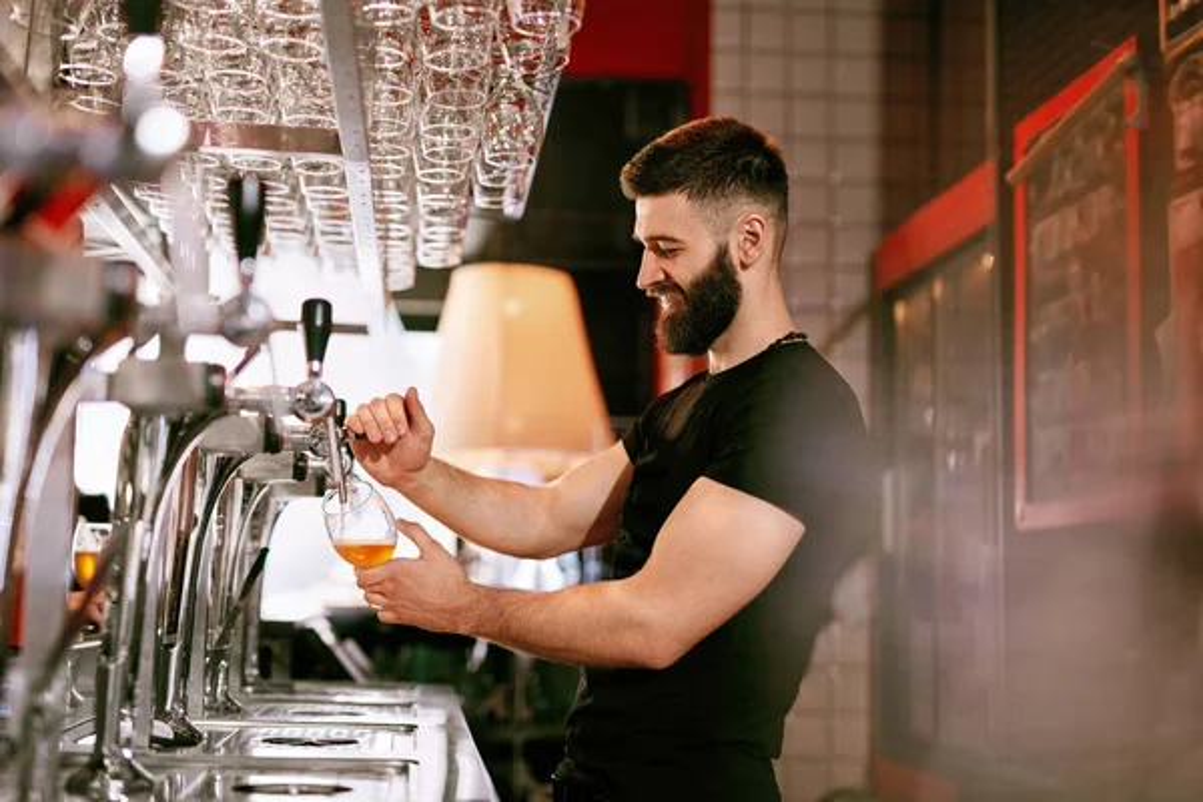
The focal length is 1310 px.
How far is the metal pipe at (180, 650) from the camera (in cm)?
148.2
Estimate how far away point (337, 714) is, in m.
1.873
